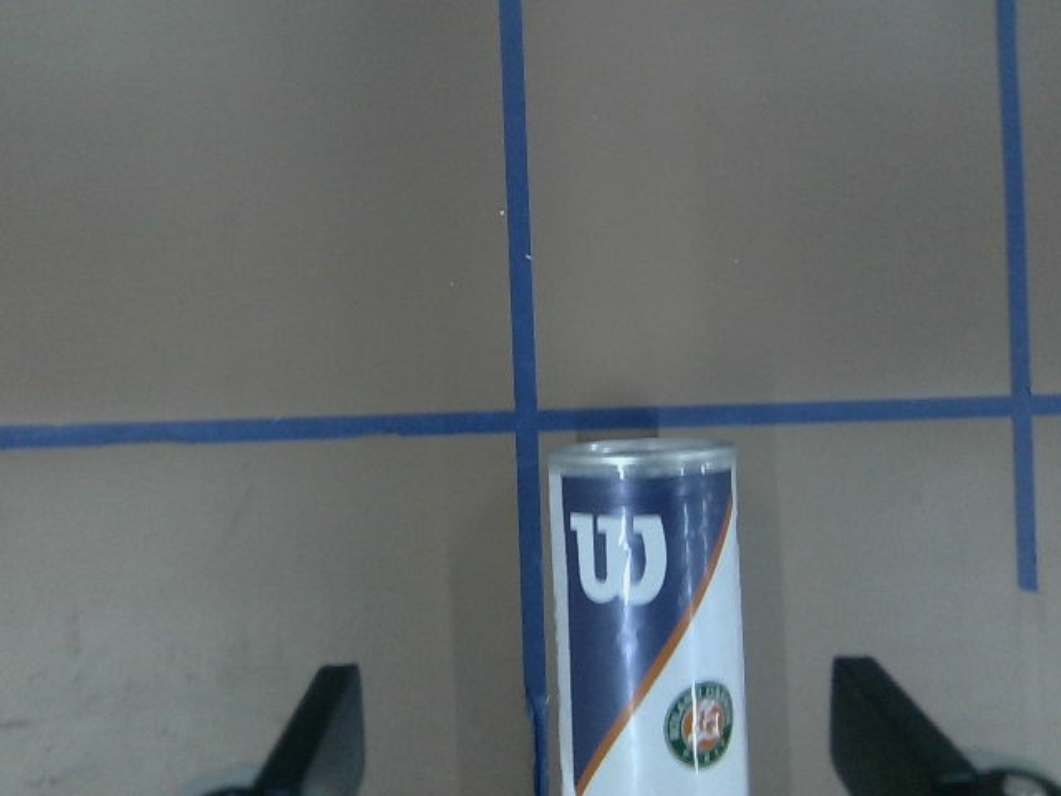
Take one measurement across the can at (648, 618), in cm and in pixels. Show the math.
Physical size ~ 6.7 cm
Edge pixels: (556, 622), (740, 615)
Size in the image = sqrt((740 - 556)**2 + (622 - 615)**2) = 184 px
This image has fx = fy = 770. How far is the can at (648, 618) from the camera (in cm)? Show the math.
Depth = focal length * physical size / size in the image = 770 * 6.7 / 184 = 28.0 cm
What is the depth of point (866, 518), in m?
0.35
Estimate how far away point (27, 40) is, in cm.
31.7
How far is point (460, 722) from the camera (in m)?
0.33
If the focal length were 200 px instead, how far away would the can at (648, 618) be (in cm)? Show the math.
Depth = focal length * physical size / size in the image = 200 * 6.7 / 184 = 7.3 cm
